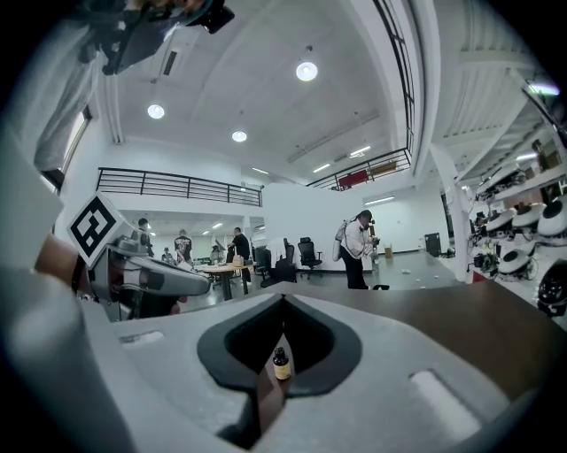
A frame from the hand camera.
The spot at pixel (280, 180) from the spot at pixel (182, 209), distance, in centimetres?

555.7 cm.

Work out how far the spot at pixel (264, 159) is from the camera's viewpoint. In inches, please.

251.2 in.

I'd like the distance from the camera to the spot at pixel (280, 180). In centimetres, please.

766.4 cm.

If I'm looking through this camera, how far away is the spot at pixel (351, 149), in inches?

255.8 in.

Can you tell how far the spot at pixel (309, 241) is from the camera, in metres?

3.985 m.

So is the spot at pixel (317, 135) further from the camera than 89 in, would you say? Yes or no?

Yes.

